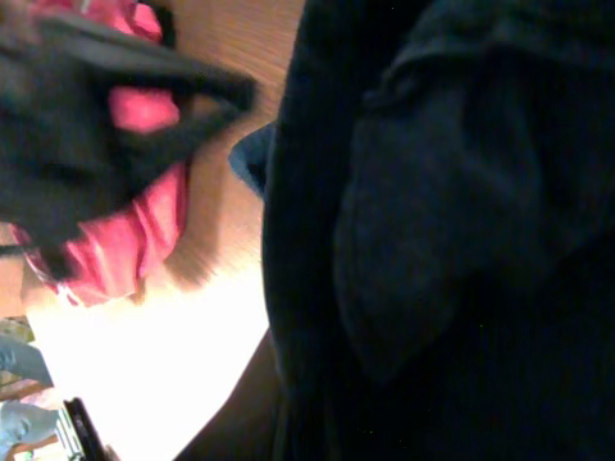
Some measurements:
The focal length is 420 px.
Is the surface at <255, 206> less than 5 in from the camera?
no

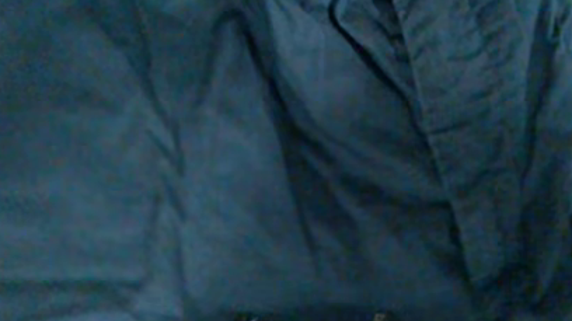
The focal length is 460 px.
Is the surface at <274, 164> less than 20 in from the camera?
yes

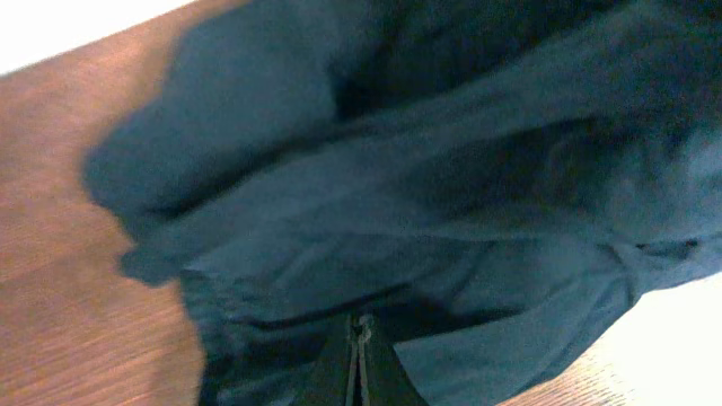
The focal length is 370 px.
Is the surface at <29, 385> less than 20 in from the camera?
yes

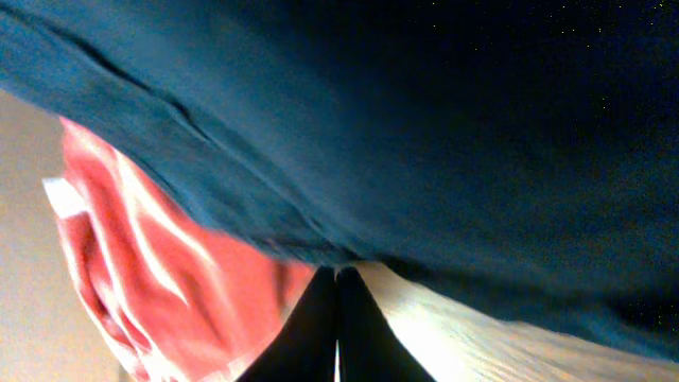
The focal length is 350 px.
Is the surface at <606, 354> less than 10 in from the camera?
yes

